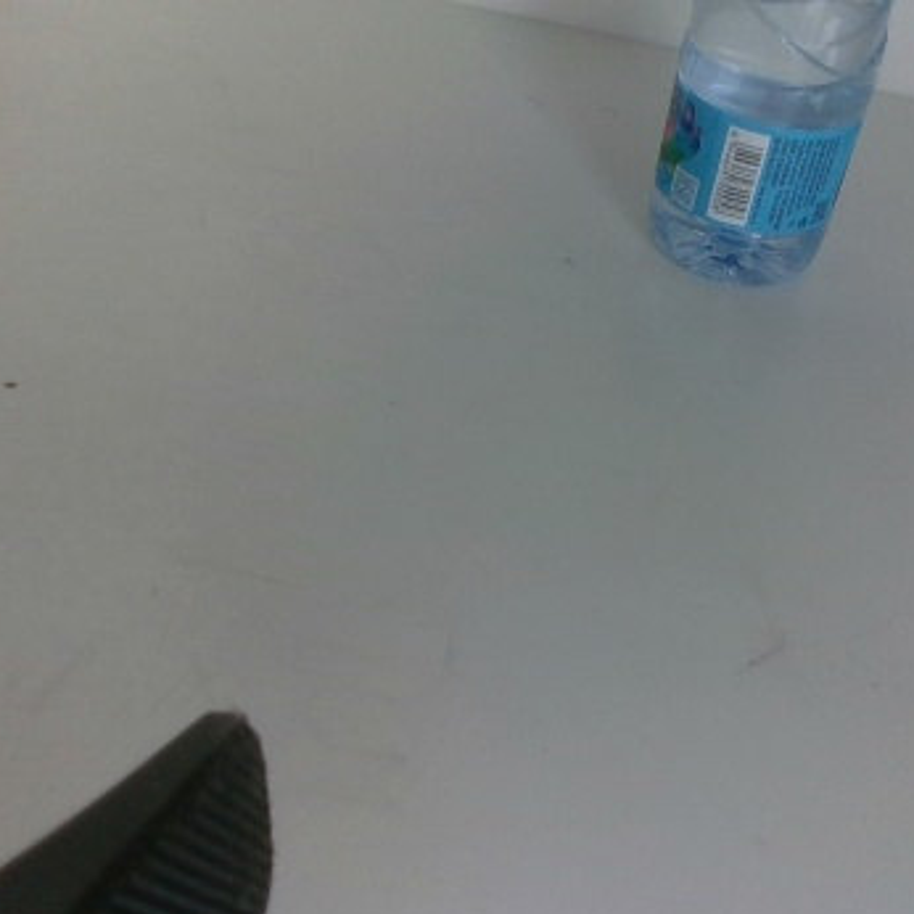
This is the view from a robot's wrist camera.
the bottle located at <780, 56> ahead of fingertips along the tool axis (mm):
298
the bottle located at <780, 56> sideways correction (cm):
right 6
